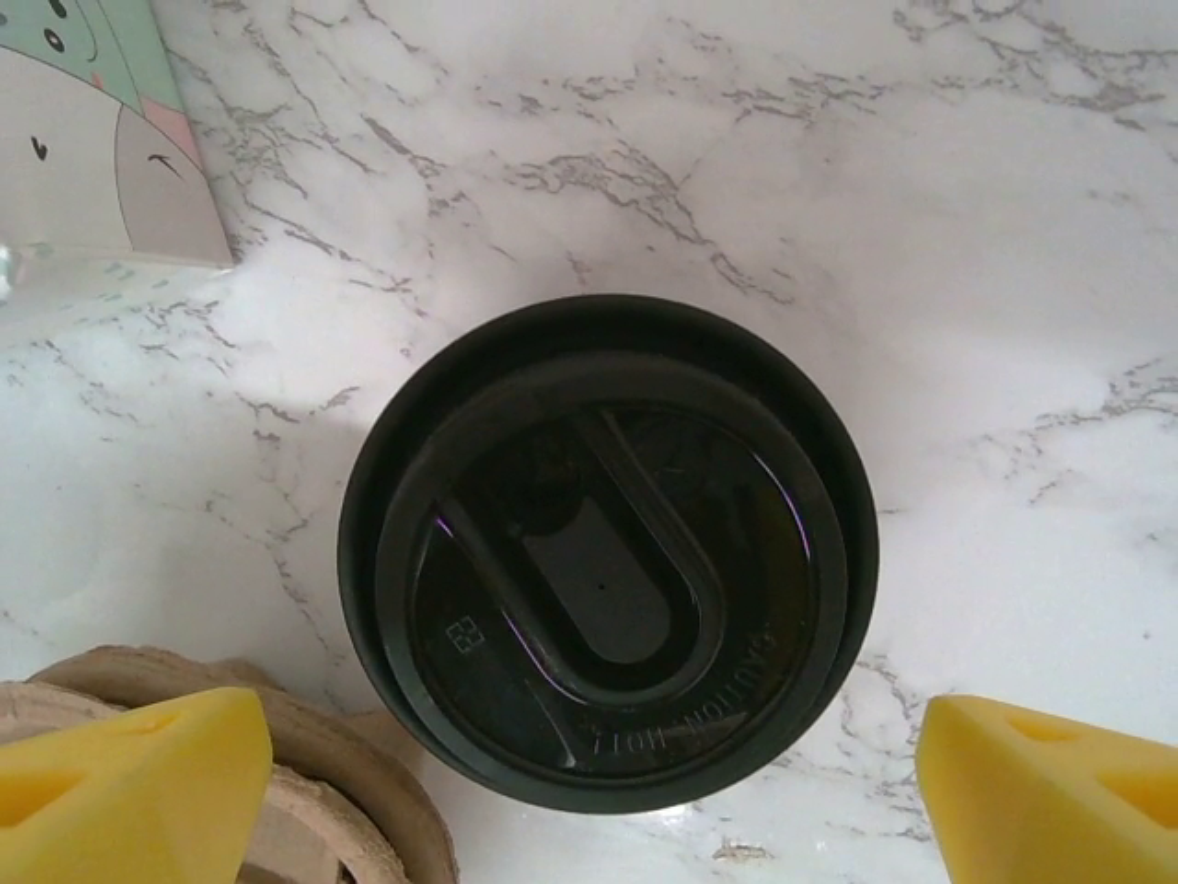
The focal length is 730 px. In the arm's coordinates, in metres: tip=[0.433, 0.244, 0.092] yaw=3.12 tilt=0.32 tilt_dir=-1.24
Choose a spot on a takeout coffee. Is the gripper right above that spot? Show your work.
Takeout coffee: at (608, 553)
Where the gripper would land: (605, 673)
Error right in the picture: about 0.001 m
Error up in the picture: about 0.019 m
Picture right, in the arm's axes = (cos(yaw), sin(yaw)) = (cos(3.12), sin(3.12)) = (-1.000, 0.022)
Picture up, in the arm's axes = (-sin(yaw), cos(yaw)) = (-0.022, -1.000)
Move = error right * picture right + error up * picture up = 0.001 * (-1.000, 0.022) + 0.019 * (-0.022, -1.000) = (-0.001, -0.019) m
New position = tip + move = (0.433, 0.244) + (-0.001, -0.019) = (0.432, 0.225) m
Distance to move = sqrt((-0.001)^2 + (-0.019)^2) = 0.019 m
Lined up (within 0.02 m)? 0.019 < 0.02, so yes
